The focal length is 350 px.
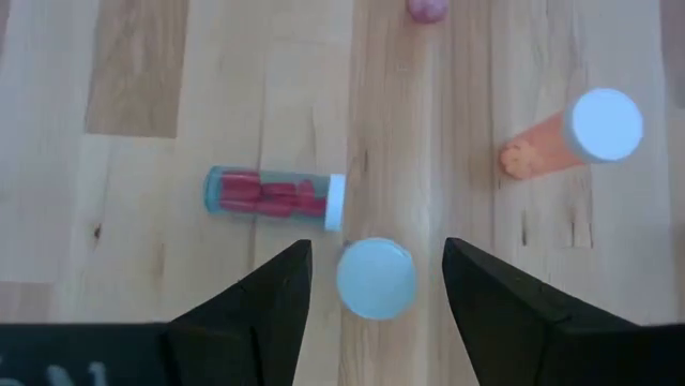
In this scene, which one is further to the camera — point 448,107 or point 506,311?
point 448,107

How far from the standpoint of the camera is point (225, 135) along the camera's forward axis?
177 millimetres

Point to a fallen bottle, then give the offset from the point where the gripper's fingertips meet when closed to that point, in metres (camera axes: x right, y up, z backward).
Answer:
(275, 195), offset (-0.044, 0.018, -0.054)

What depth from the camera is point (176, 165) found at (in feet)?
0.573

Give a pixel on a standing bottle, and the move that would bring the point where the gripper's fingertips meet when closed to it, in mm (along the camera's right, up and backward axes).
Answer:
[375,278], offset (-1, -8, -3)

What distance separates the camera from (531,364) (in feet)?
0.207

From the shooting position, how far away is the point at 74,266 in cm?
16.7

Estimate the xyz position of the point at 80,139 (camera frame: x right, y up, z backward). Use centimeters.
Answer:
(-13.4, 2.8, -17.4)

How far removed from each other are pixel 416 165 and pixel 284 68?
8.7cm

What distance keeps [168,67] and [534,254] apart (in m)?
0.214

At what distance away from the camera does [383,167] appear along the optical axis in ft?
0.589

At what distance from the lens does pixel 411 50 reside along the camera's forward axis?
187 millimetres

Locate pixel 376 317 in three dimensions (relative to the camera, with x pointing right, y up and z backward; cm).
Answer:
(1.0, -3.9, -11.1)

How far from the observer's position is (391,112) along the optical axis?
0.601ft

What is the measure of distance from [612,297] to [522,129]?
98 mm

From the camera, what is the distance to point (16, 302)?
16.4 cm

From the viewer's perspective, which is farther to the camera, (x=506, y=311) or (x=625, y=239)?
(x=625, y=239)

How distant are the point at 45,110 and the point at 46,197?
0.044 m

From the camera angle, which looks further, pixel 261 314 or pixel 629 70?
pixel 629 70
